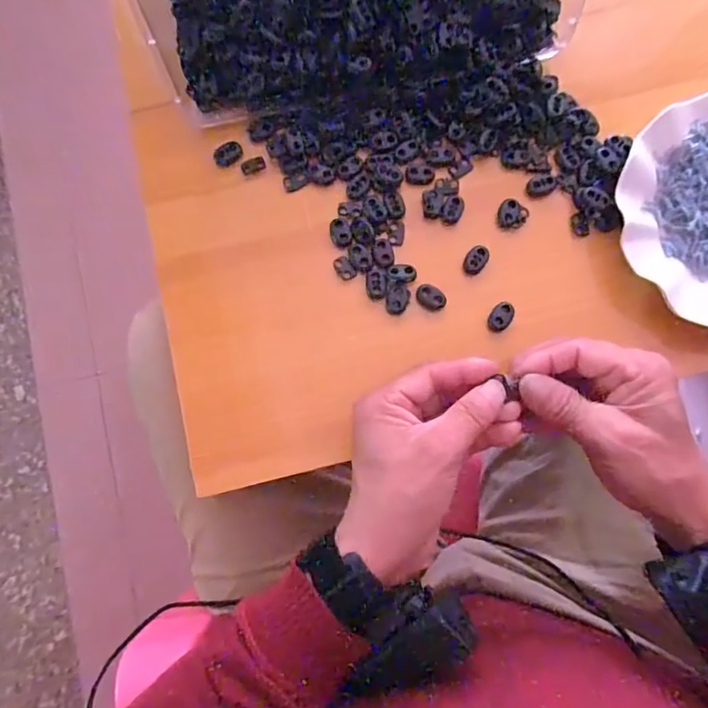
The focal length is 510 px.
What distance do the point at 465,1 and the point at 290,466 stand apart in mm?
352

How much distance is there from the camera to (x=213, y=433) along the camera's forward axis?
357 mm

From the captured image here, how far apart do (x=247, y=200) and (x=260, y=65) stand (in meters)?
0.095

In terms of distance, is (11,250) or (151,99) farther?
(11,250)

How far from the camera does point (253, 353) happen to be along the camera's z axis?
0.369 metres

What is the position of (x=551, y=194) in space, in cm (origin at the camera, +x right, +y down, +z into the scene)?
(14.9, -12.0, 38.5)

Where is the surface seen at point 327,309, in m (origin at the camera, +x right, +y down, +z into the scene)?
(-0.020, -0.033, 0.374)

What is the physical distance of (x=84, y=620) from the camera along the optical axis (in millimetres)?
805

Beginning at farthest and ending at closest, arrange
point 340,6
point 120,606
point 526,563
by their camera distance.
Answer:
point 120,606, point 526,563, point 340,6

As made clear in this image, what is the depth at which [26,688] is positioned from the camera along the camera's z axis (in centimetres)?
78.4

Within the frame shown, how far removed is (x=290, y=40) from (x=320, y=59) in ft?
0.079

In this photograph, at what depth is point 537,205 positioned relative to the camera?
0.385 m

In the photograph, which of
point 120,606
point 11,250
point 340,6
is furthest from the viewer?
point 11,250

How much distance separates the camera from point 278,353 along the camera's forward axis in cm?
37.2

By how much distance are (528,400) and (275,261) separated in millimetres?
202

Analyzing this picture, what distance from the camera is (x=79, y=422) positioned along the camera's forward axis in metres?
0.858

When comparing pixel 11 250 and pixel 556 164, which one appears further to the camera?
pixel 11 250

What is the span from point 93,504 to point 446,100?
2.644 ft

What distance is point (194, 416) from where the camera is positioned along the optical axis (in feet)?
1.158

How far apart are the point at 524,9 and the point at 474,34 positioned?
1.52 inches

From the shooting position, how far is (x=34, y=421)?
864 mm

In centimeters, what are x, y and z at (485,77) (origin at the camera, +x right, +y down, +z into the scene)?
(9.6, -20.3, 37.5)

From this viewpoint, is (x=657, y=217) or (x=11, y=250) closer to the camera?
(x=657, y=217)
